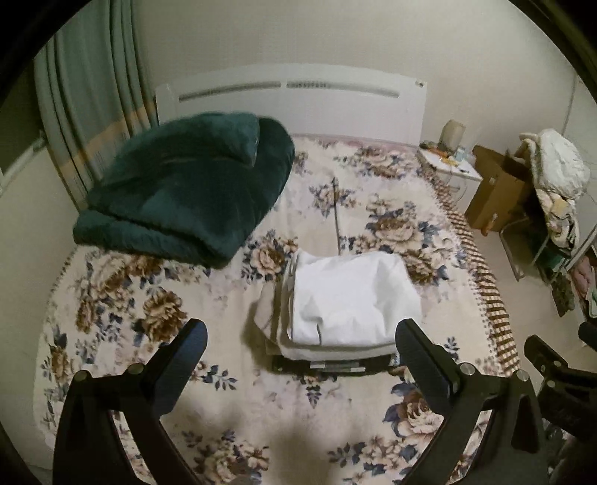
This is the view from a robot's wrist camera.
[request] Using depth, how far is pixel (x=308, y=141) from pixel (x=436, y=85) in centimeters?
[reply] 100.4 cm
[request] Locate the floral bedspread with one point. Write none for anything that's not in the picture.
[reply] (x=157, y=310)
[request] Compute the depth of the folded dark green blanket located at (x=187, y=190) in camera coordinates. Answer in centimeters. Write none for anything that's not in the picture.
[reply] 64.5 cm
[request] Report the depth value at the white bedside table. Answer in centimeters. Write none for anything that's not in the picture.
[reply] 119.7 cm
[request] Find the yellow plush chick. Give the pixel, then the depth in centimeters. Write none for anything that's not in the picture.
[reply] none
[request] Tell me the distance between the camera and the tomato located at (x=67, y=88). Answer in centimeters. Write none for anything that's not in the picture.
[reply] none
[request] Tell me the distance between the camera and the folded white garment located at (x=351, y=299). Answer in centimeters. Write none for anything that's not in the picture.
[reply] 36.7 cm
